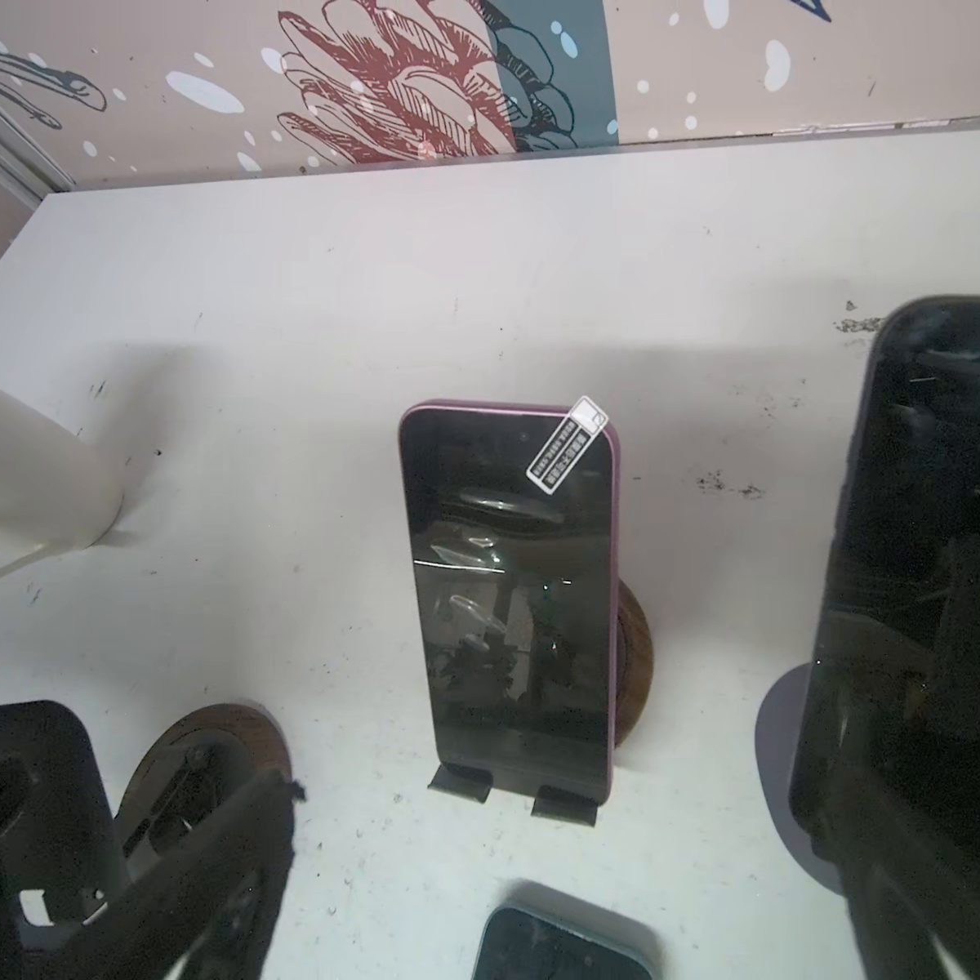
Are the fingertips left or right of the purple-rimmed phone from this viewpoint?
right

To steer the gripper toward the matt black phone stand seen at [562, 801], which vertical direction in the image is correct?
down

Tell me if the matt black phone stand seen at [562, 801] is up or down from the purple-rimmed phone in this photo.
down

